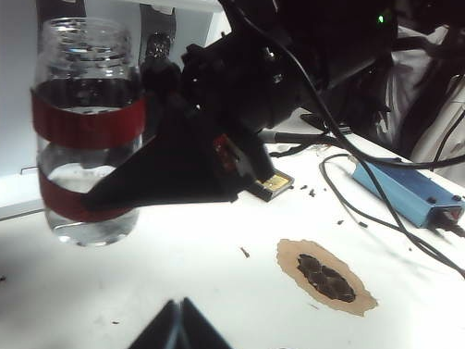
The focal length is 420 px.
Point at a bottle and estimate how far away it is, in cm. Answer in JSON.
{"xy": [88, 103], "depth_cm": 21.7}
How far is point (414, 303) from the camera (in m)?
0.493
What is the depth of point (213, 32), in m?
0.495
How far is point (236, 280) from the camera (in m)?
0.450
